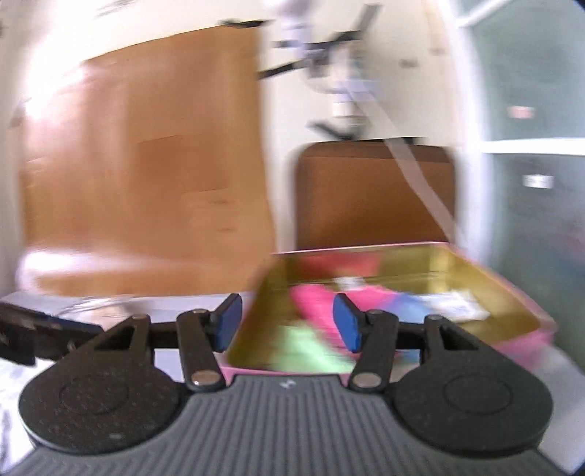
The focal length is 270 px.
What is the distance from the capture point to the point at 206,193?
49.7cm

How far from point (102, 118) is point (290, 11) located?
427 mm

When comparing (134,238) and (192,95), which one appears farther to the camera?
(134,238)

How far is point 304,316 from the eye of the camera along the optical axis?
36.1 centimetres

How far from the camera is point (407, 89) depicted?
17.92 inches

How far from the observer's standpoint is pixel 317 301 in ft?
1.125

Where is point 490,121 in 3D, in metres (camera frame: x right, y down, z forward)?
(0.380, -0.213, 0.371)

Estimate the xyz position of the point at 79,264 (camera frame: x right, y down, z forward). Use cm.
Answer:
(-49.3, 7.0, 50.9)

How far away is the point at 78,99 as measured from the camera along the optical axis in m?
0.420

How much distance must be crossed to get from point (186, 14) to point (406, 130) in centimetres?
52.3

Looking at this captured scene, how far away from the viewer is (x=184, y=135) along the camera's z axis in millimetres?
466

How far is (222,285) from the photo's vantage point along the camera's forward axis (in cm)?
52.4

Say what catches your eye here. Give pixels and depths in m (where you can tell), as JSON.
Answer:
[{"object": "pink cloth", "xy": [314, 304], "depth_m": 0.342}, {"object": "green cloth", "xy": [307, 348]}, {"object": "brown board", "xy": [366, 194], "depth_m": 0.475}, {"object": "wooden panel", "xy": [154, 165], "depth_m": 0.478}, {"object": "glass door", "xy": [538, 205]}]

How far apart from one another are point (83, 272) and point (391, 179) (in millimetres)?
695

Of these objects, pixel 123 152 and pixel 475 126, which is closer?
pixel 475 126

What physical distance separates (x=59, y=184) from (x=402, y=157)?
0.765 meters

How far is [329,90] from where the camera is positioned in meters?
0.457
